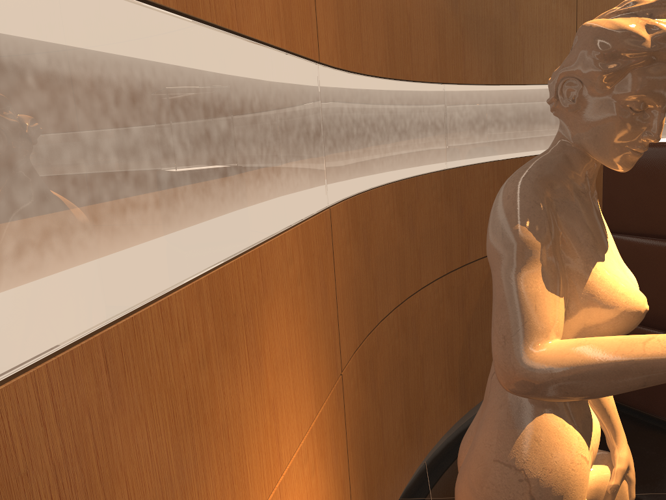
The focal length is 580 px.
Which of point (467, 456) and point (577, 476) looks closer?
point (577, 476)

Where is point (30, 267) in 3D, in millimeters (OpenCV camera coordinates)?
(-308, 18, 586)

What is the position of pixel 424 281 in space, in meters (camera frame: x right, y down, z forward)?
(0.42, 0.15, 2.67)

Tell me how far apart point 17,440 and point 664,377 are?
78cm

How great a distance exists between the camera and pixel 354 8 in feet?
6.31

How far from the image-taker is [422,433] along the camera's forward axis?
2.73 m

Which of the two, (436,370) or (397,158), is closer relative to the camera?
(397,158)

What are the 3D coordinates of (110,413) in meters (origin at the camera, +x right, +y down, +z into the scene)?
(-0.27, 0.20, 0.70)

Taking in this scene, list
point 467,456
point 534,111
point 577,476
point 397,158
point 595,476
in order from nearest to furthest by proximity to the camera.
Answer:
point 577,476
point 467,456
point 595,476
point 397,158
point 534,111

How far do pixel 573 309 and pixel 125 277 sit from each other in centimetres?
67

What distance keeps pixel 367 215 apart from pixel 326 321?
571mm

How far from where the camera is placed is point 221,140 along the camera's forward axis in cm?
101

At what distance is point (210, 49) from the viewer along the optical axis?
98cm

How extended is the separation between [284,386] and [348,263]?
666 mm

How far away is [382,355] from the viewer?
2.25 metres

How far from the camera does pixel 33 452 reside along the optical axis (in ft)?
1.90

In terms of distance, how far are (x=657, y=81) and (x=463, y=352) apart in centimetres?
236

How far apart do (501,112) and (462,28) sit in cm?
56

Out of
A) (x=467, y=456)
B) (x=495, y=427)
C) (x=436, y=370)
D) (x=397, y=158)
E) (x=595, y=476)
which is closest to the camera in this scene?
(x=495, y=427)

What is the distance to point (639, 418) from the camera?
319 cm

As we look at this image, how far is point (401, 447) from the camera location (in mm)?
2495

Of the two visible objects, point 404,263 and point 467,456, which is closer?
point 467,456

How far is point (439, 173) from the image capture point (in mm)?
2742
